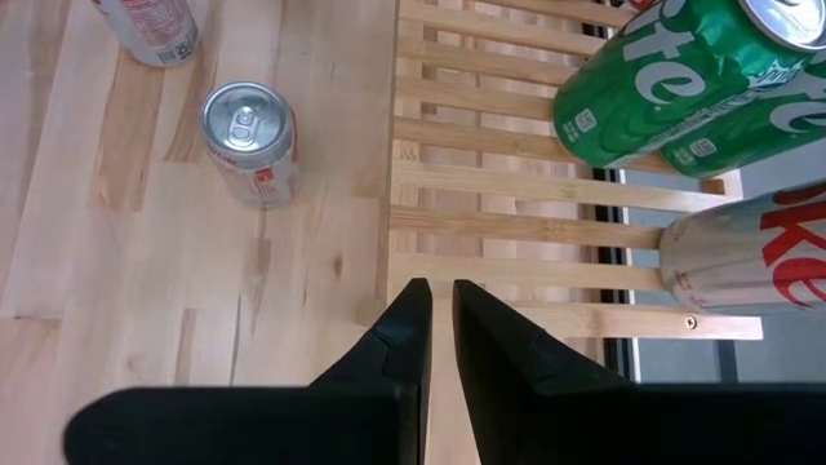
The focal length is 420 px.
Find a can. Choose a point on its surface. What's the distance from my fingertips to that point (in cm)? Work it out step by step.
Where the fingertips would meet: pixel (450, 300), depth ≈ 10.9 cm
Can: pixel (248, 116), depth ≈ 27.5 cm
Ahead = object depth − fingertip depth = 27.5 − 10.9 = 16.6 cm
Right of the fingertips ≈ -11.7 cm
Down from the fingertips ≈ -9.2 cm
Straight-line distance = √(ahead² + right² + down²) = √(16.6² + (-11.7)² + (-9.2)²) = 22.3 cm
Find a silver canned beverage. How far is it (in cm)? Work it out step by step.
Position in the image: (744, 249)
Opposite edges: (743, 200), (743, 313)
Size in the image = 313 − 200 = 113 px
Actual size ≈ 6.1 cm
Distance from the camera = focal length × actual size ÷ size in the image = 420 × 6.1 ÷ 113 = 22.7 cm
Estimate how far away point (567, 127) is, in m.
0.25
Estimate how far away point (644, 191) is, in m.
0.27
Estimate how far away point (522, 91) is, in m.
0.28
